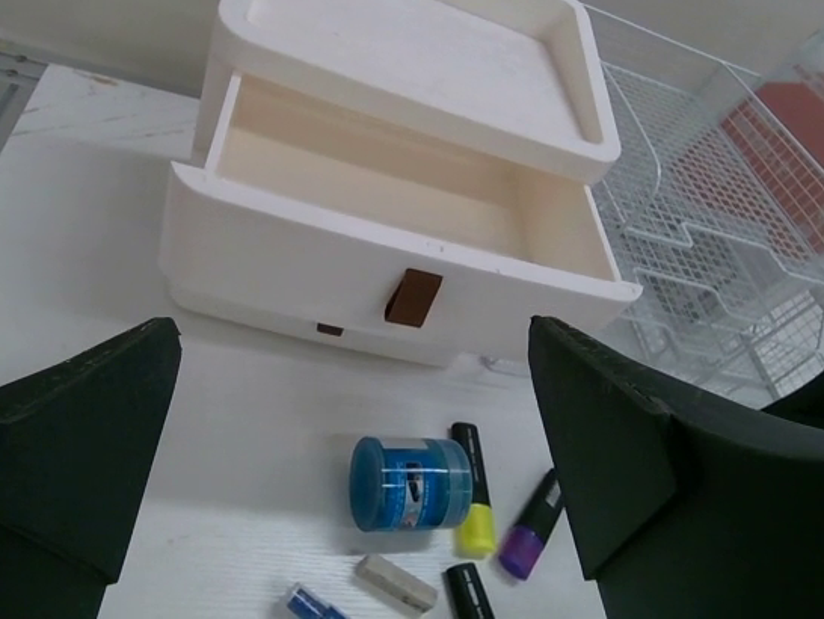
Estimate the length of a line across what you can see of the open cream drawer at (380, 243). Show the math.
Real size ≈ 25.0 cm
Opposite edges: (170, 175), (609, 319)
Size in the image = √((609 - 170)² + (319 - 175)²) = 462 px
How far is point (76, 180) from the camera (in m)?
0.545
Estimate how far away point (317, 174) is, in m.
0.397
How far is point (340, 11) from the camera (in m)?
0.403
